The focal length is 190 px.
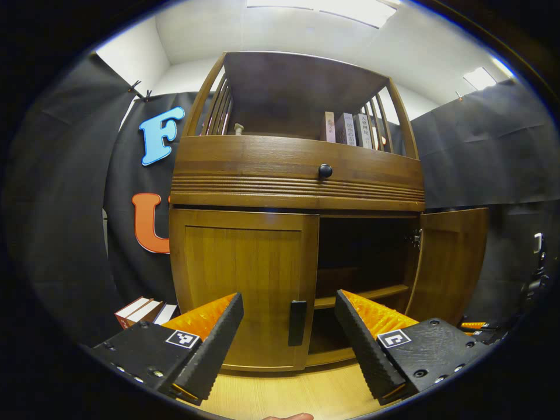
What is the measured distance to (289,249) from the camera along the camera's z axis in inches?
12.26

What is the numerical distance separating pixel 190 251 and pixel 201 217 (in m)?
0.070

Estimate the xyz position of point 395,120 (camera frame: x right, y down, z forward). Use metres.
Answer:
(0.819, -0.751, 1.019)

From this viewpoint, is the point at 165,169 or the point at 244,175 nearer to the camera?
the point at 244,175

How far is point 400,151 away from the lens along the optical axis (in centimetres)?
95.6

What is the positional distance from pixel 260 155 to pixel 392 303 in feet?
1.734

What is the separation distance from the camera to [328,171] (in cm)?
30.7

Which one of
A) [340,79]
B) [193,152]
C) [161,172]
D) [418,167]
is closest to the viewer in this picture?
[193,152]

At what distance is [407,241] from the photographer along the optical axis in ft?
1.222

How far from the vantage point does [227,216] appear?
0.963 feet

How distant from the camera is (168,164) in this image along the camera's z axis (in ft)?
2.201

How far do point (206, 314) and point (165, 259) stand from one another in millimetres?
722

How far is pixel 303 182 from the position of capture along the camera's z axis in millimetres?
314

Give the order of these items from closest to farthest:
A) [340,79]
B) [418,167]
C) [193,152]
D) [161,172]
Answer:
[193,152] → [418,167] → [340,79] → [161,172]

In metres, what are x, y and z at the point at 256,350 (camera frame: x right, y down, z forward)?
(-0.061, 0.359, 0.304)

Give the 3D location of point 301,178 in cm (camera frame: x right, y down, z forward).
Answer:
(3.6, -6.2, 31.5)

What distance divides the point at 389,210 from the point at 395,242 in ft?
0.508

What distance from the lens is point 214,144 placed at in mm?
298

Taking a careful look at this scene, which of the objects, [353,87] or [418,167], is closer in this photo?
[418,167]

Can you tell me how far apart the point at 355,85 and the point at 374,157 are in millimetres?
436

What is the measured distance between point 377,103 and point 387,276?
68.3 cm

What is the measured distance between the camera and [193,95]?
74.1cm
